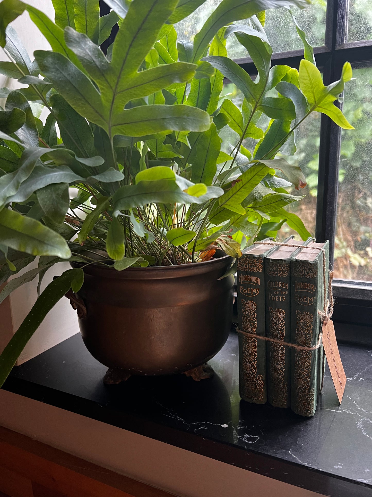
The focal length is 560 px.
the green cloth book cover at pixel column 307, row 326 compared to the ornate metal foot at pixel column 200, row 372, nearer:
the green cloth book cover
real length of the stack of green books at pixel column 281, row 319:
15.5 cm
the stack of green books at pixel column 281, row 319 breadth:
7.6 cm
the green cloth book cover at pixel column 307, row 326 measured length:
15.8 cm
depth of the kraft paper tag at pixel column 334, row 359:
55.6 cm
